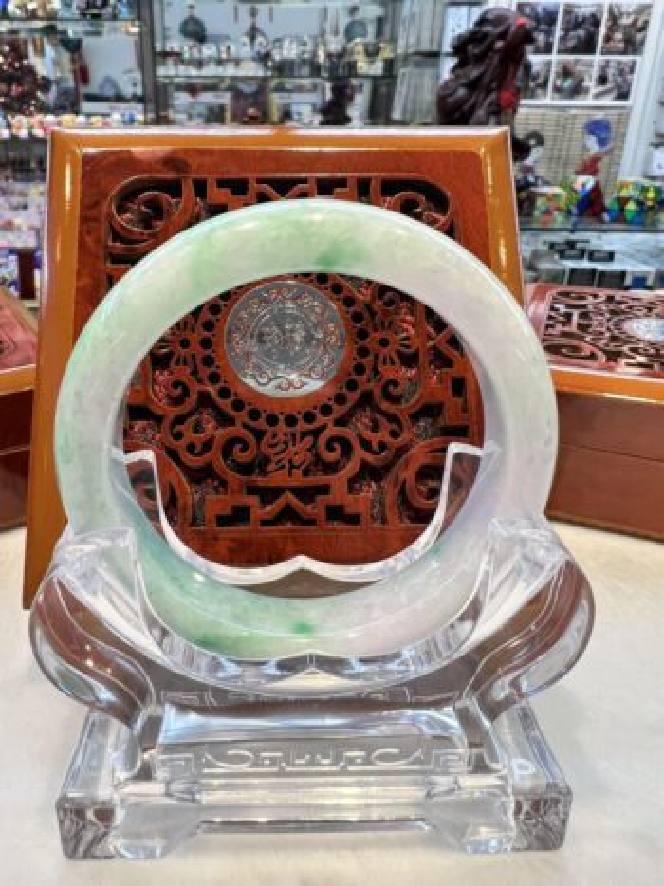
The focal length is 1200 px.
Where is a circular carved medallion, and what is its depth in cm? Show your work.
Location: (285, 338)
Endpoints: (226, 329), (344, 348)
Span in the image = √((344 - 226)² + (348 - 329)²) = 120 px
Physical span ≈ 2.2 cm
Distance from the camera = focal length · physical span / span in the image = 1200 · 2.2 / 120 = 22.0 cm
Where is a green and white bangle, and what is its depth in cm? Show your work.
Location: (310, 253)
Endpoints: (55, 446), (553, 401)
Span in the image = √((553 - 55)² + (446 - 401)²) = 500 px
Physical span ≈ 7.4 cm
Distance from the camera = focal length · physical span / span in the image = 1200 · 7.4 / 500 = 17.8 cm
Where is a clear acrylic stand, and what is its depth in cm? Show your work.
Location: (312, 714)
Endpoints: (88, 721), (577, 657)
Span in the image = √((577 - 88)² + (721 - 657)²) = 493 px
Physical span ≈ 7.6 cm
Distance from the camera = focal length · physical span / span in the image = 1200 · 7.6 / 493 = 18.5 cm
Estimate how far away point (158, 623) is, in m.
0.18
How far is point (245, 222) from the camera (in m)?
0.17
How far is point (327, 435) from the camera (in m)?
0.23
